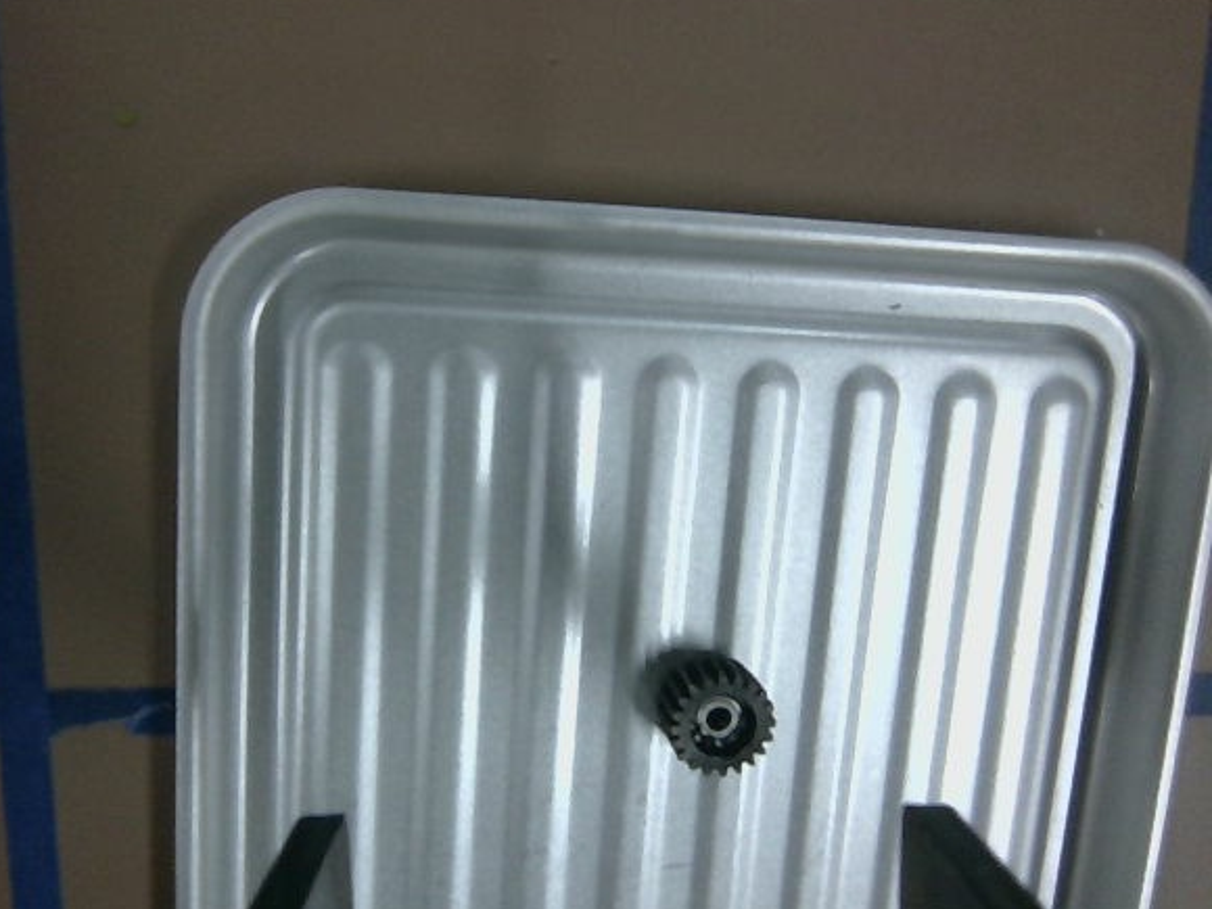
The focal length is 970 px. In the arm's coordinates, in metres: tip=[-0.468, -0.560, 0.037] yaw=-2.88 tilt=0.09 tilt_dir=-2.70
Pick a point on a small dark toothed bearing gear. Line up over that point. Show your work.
Small dark toothed bearing gear: at (717, 715)
Going straight down, the gripper lands at: (587, 745)
Error right in the picture ≈ 0.027 m
Error up in the picture ≈ 0.007 m
Picture right, in the arm's axes = (cos(yaw), sin(yaw)) = (cos(-2.88), sin(-2.88)) = (-0.966, -0.259)
Picture up, in the arm's axes = (-sin(yaw), cos(yaw)) = (0.259, -0.966)
Move = error right · picture right + error up · picture up = 0.027 · (-0.966, -0.259) + 0.007 · (0.259, -0.966) = (-0.024, -0.014) m
New position = tip + move = (-0.468, -0.560) + (-0.024, -0.014) = (-0.492, -0.574) m
Length of the move = √((-0.024)² + (-0.014)²) = 0.028 m
Already lined up (within 0.02 m)? 0.028 ≥ 0.02, so no
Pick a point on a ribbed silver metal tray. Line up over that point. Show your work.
Ribbed silver metal tray: at (513, 446)
Going straight down, the gripper lands at: (587, 745)
Error right in the picture ≈ -0.014 m
Error up in the picture ≈ 0.063 m
Picture right, in the arm's axes = (cos(yaw), sin(yaw)) = (cos(-2.88), sin(-2.88)) = (-0.966, -0.259)
Picture up, in the arm's axes = (-sin(yaw), cos(yaw)) = (0.259, -0.966)
Move = error right · picture right + error up · picture up = -0.014 · (-0.966, -0.259) + 0.063 · (0.259, -0.966) = (0.030, -0.057) m
New position = tip + move = (-0.468, -0.560) + (0.030, -0.057) = (-0.438, -0.617) m
Length of the move = √(0.030² + (-0.057)²) = 0.064 m
Already lined up (within 0.02 m)? 0.064 ≥ 0.02, so no
